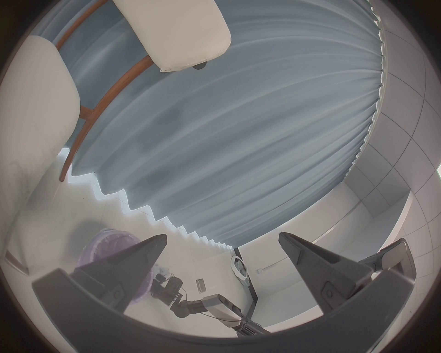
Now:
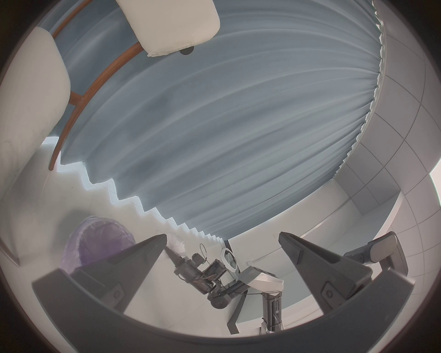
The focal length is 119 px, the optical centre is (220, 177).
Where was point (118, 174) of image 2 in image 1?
[130, 185]
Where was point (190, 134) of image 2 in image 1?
[201, 145]
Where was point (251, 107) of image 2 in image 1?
[260, 117]
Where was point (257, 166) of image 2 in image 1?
[267, 174]
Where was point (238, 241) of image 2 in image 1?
[248, 249]
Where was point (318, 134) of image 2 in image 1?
[327, 139]
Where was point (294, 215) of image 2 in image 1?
[304, 221]
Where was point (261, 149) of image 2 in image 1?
[271, 158]
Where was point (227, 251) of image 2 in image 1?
[237, 259]
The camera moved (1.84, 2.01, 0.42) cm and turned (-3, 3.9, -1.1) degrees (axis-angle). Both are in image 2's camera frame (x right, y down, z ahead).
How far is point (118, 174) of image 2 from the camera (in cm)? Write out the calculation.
Same point in image 1: (130, 185)
Lens distortion: too large to triangulate
Estimated depth ≈ 50.8 cm
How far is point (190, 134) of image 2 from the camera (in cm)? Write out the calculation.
Same point in image 1: (201, 145)
Lens distortion: small
With the camera's turn undone = (201, 145) rotated by (3, -3.9, 1.1) degrees = (193, 137)
Shift in x = 193 - 190 = 3 px, too small to triangulate
Estimated depth ≈ 53.6 cm
